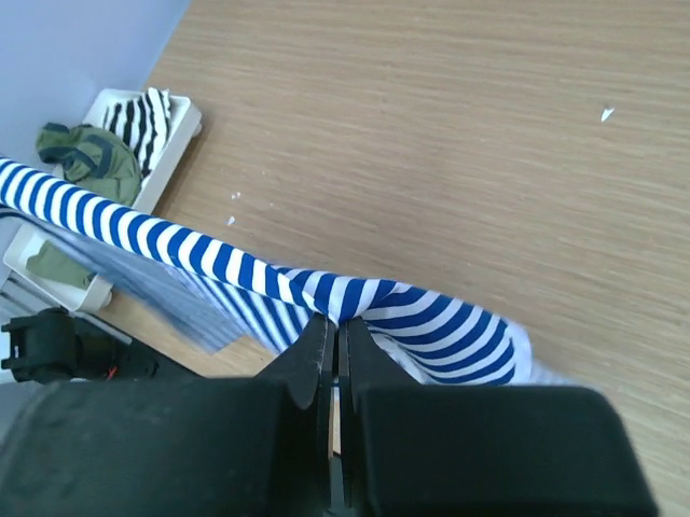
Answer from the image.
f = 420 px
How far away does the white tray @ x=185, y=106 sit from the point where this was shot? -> 26.8 in
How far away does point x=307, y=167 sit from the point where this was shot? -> 24.5 in
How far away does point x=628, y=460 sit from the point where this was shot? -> 1.2 in
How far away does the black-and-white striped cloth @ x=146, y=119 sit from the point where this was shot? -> 27.8 in
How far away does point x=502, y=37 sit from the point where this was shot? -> 22.5 in
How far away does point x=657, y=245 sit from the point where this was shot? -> 17.6 in
